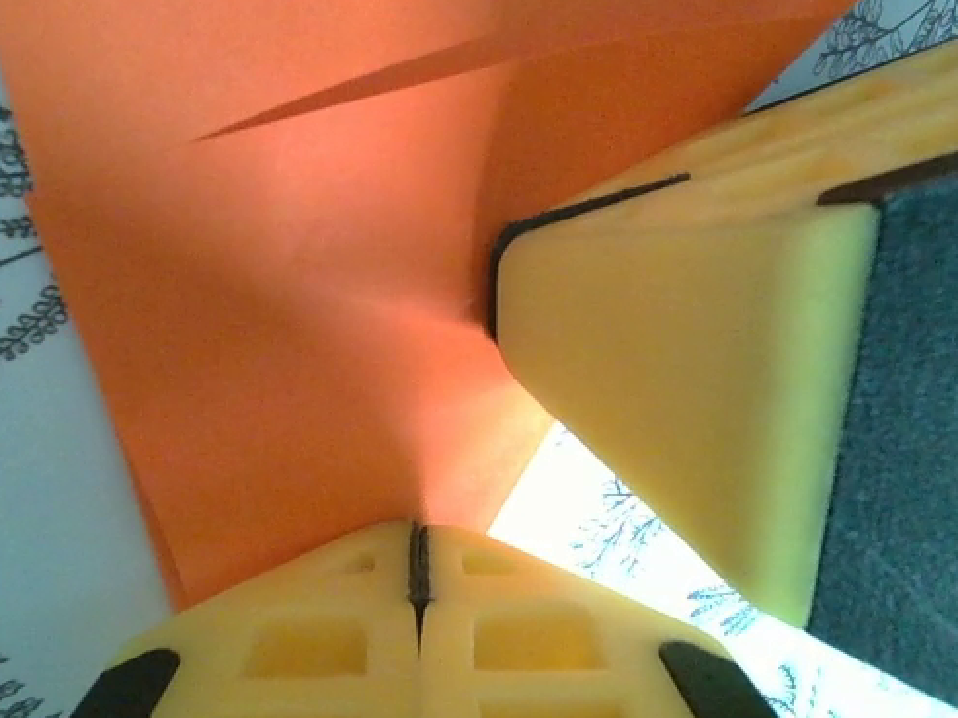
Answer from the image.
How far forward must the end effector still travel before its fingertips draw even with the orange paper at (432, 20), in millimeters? About 8 millimeters
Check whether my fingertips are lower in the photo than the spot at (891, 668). No
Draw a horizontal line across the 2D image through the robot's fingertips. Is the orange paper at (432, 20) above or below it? Above
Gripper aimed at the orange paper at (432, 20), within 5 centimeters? No
